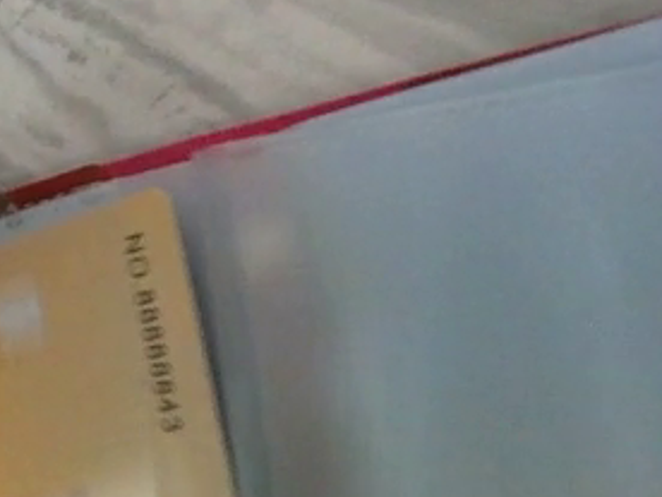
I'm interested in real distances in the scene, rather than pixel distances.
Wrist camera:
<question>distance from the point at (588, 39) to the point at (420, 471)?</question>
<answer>5.5 cm</answer>
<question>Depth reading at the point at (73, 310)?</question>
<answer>12.0 cm</answer>
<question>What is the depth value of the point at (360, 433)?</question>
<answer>12.1 cm</answer>
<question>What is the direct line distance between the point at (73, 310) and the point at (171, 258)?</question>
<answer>1.6 cm</answer>
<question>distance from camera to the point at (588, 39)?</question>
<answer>11.5 cm</answer>
